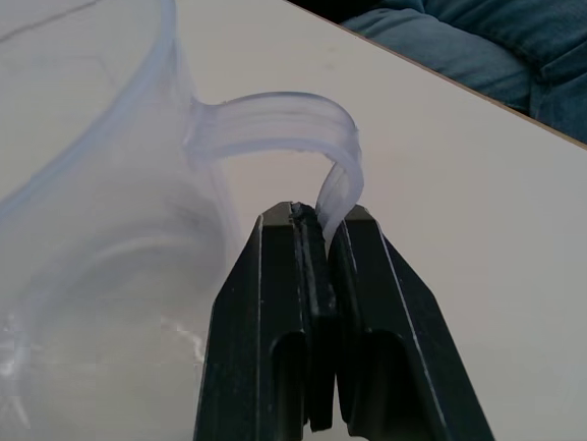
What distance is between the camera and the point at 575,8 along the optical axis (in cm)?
38.6

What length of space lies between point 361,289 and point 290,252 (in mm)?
13

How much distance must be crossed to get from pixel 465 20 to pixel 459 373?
1.702 feet

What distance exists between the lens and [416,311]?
6.2cm

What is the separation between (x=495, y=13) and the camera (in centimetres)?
44.1

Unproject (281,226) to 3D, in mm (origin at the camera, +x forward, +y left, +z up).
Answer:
(72, 2, -1)

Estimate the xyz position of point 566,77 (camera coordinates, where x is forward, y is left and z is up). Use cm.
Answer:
(39.0, -27.0, 14.1)

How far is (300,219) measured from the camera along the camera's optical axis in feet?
0.249

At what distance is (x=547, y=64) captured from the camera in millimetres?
399

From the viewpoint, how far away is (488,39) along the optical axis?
17.71 inches

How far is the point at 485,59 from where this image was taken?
430 millimetres

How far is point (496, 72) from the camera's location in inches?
16.60

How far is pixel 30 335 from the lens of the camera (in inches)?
5.34

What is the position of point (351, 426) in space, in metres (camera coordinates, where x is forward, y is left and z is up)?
(0.067, -0.010, -0.035)
